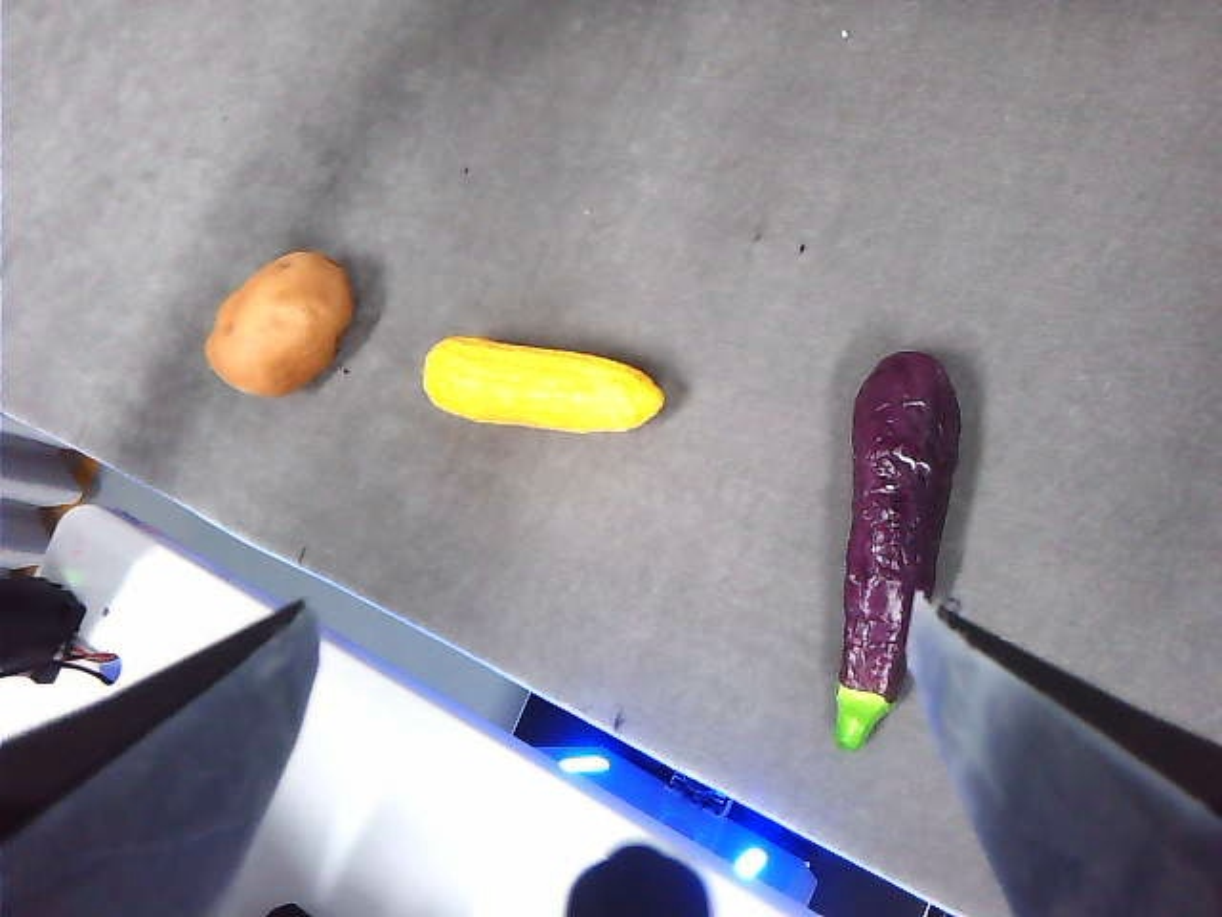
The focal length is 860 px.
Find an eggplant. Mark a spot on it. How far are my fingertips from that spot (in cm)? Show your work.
Where the fingertips would meet: pixel (625, 622), depth ≈ 13.4 cm
Eggplant: pixel (905, 409), depth ≈ 35.5 cm
Forward = object depth − fingertip depth = 35.5 − 13.4 = 22.1 cm
Right of the fingertips ≈ 11.5 cm
Down from the fingertips ≈ -4.5 cm
Distance = √(forward² + right² + down²) = √(22.1² + 11.5² + (-4.5)²) = 25.3 cm
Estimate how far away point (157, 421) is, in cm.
57.6
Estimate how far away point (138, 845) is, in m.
0.053
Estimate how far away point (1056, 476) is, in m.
0.365
